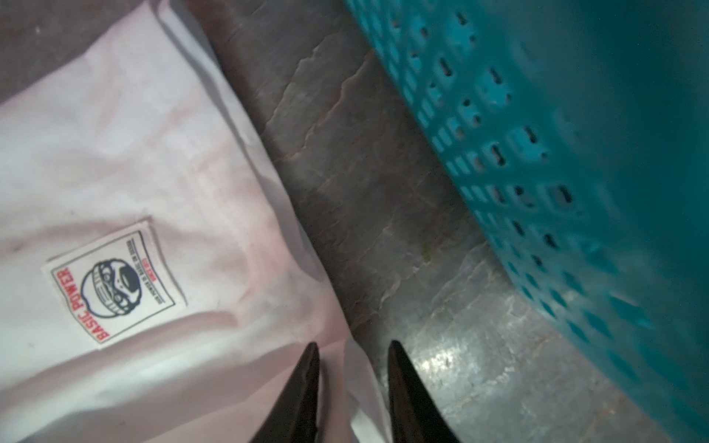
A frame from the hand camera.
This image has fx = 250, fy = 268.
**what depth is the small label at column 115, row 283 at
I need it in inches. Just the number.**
3.9

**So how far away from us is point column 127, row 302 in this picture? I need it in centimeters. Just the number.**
10.0

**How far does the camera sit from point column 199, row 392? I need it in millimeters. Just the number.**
106

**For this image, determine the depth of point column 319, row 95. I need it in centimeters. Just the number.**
11.7

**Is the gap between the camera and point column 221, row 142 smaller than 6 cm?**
no

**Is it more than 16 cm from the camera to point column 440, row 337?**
no

